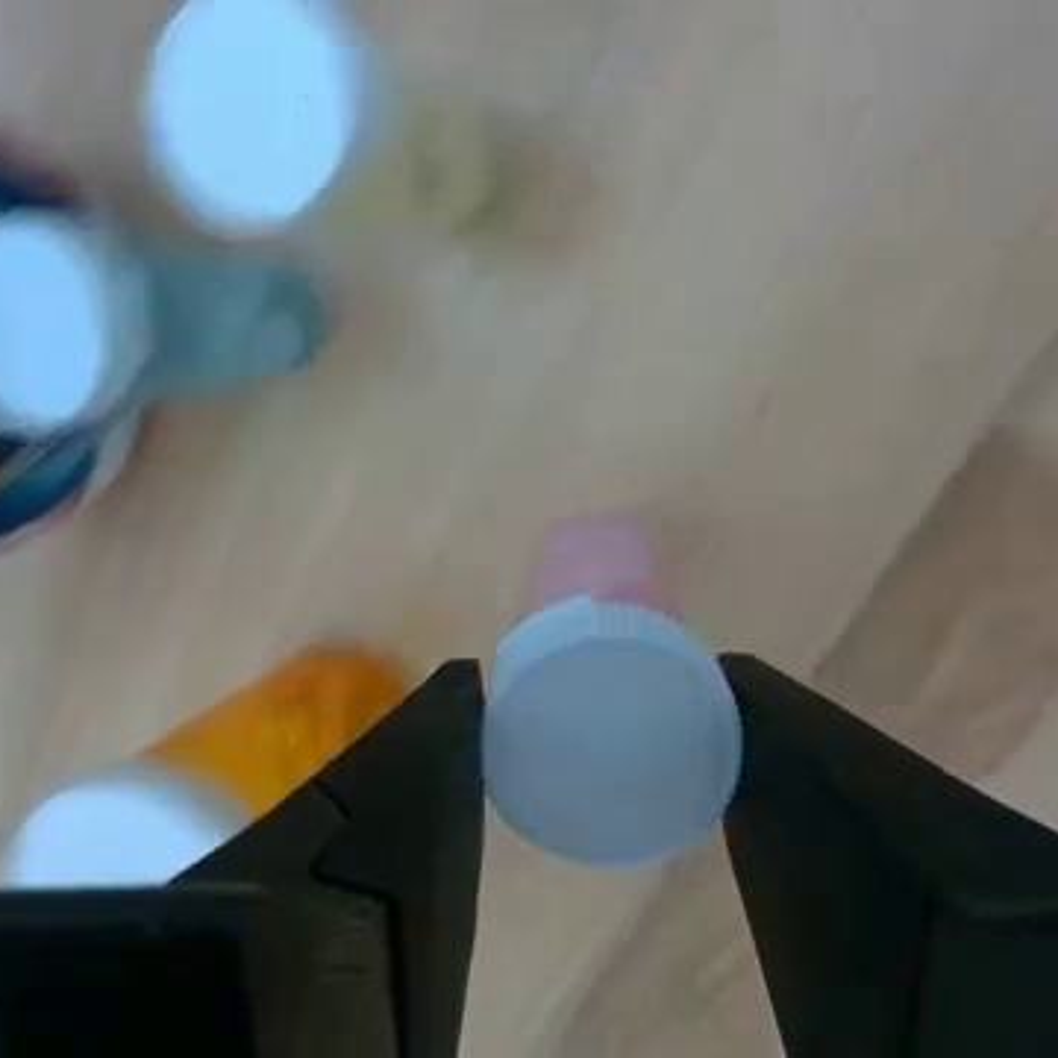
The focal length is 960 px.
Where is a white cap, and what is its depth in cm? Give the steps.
Location: (609, 715)
Opposite edges: (593, 865), (633, 607)
Size in pixels = √((633 - 593)² + (865 - 607)²) = 261 px
Actual size ≈ 2.6 cm
Depth = focal length × actual size / size in pixels = 960 × 2.6 / 261 = 9.6 cm
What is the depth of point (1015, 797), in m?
0.203
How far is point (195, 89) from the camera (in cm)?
10.8
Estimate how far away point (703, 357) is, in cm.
15.9
